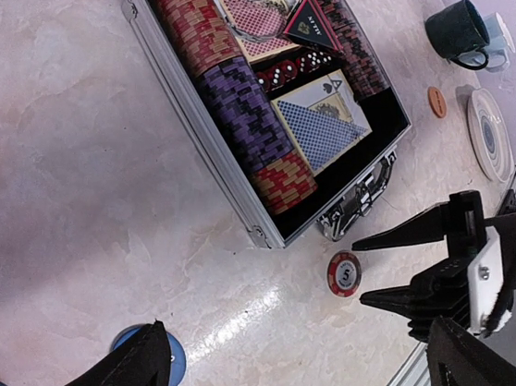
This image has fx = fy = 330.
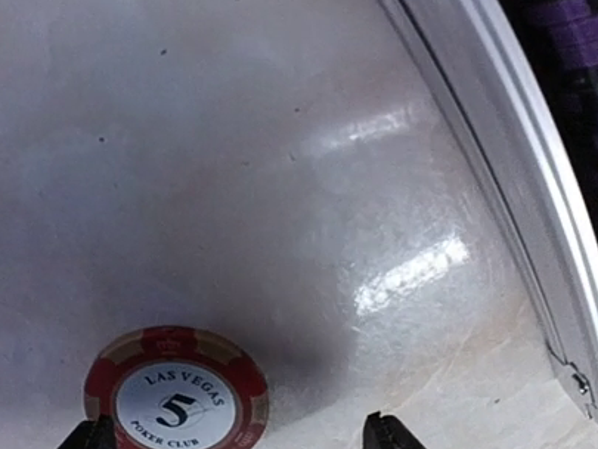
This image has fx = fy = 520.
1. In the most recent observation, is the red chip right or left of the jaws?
left
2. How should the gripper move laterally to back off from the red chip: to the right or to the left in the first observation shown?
left
